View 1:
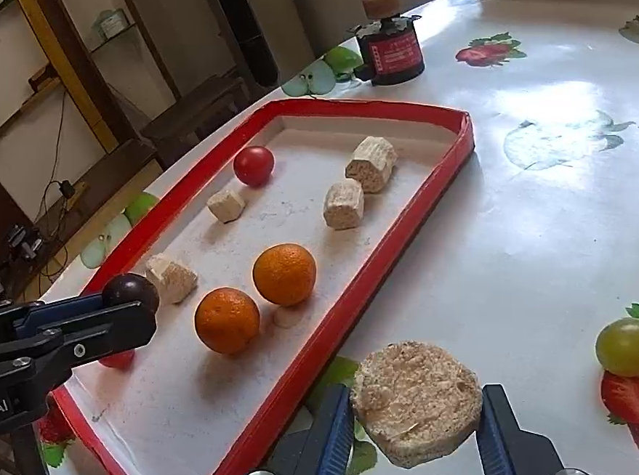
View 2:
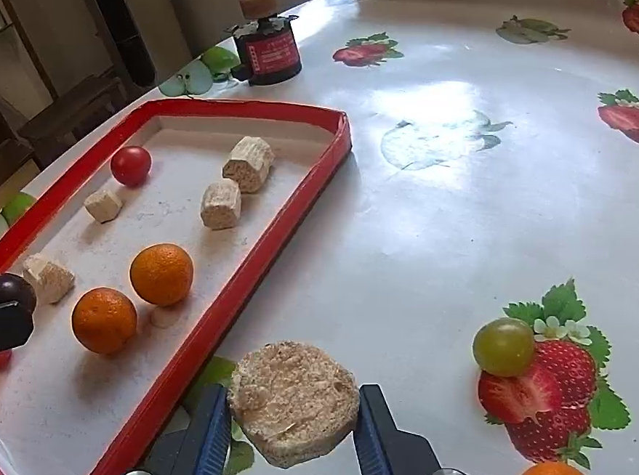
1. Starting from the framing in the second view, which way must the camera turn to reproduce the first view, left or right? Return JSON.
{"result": "left"}
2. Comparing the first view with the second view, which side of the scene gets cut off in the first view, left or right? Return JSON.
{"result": "right"}
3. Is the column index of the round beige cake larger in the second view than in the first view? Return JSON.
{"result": "no"}
